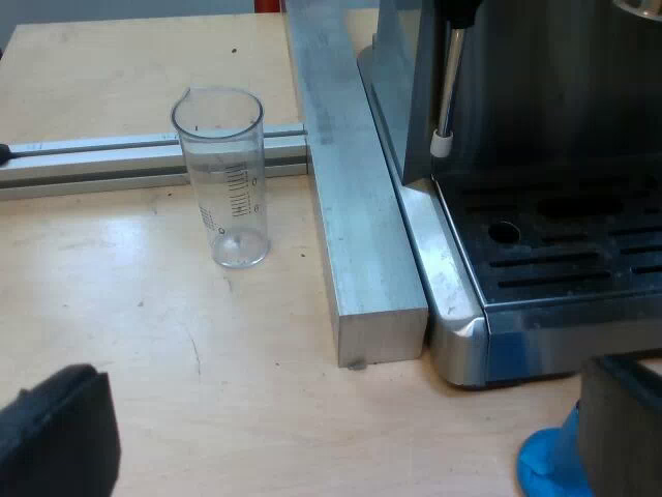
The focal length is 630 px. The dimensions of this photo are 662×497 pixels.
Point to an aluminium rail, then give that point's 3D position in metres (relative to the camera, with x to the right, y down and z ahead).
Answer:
(93, 154), at (-0.185, -0.083, 0.477)

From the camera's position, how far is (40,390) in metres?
0.10

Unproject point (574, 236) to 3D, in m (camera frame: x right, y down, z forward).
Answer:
(0.140, -0.017, 0.376)

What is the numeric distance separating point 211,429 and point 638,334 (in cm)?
24.5

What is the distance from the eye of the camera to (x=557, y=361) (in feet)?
1.17

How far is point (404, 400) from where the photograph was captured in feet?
1.20

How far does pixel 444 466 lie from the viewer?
340mm

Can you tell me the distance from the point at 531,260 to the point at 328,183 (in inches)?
5.50

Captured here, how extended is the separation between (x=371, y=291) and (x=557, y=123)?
16.3 centimetres

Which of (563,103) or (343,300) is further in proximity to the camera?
(563,103)

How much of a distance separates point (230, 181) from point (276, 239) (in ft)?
0.29

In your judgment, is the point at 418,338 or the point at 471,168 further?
the point at 471,168

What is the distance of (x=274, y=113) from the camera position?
55.7 centimetres

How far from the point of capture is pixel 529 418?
0.36 meters

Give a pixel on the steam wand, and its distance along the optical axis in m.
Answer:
(449, 93), 0.361 m

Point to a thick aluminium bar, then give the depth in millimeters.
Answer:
(357,228), 389 millimeters

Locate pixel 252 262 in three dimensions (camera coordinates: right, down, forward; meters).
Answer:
(-0.060, -0.001, 0.434)

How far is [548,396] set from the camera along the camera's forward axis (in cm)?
36.9

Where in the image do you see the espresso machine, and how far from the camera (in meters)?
(538, 93), 0.378 meters

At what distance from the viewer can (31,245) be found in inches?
17.70

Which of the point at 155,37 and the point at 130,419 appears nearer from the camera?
the point at 130,419
